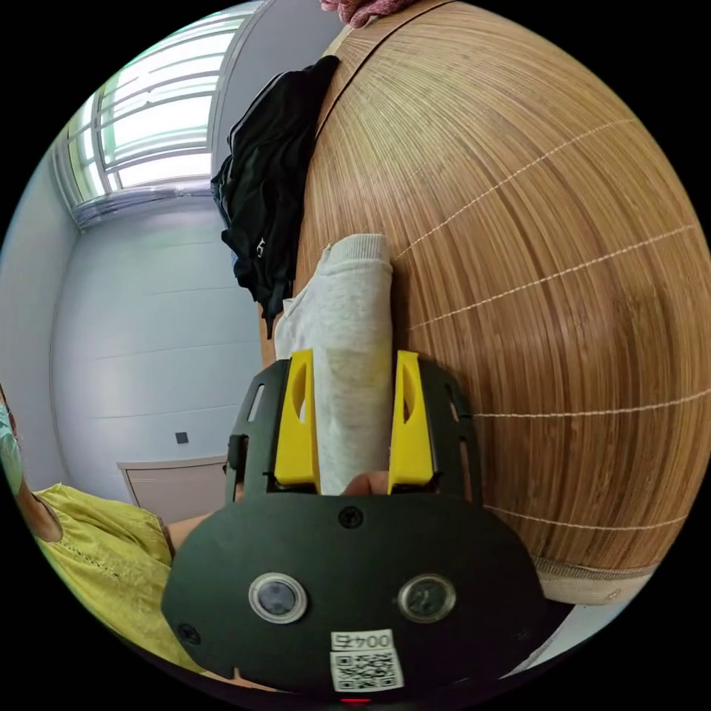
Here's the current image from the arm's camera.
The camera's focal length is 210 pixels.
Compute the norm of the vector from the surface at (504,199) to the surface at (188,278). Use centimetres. Approx. 251.1 centimetres
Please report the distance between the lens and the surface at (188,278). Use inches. Approx. 63.6 inches
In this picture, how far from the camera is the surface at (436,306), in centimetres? Approx. 15.5 centimetres
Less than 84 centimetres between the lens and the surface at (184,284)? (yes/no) No
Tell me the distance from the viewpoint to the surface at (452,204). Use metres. Approx. 0.125 metres
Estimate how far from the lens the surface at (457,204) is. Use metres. Approx. 0.121 metres
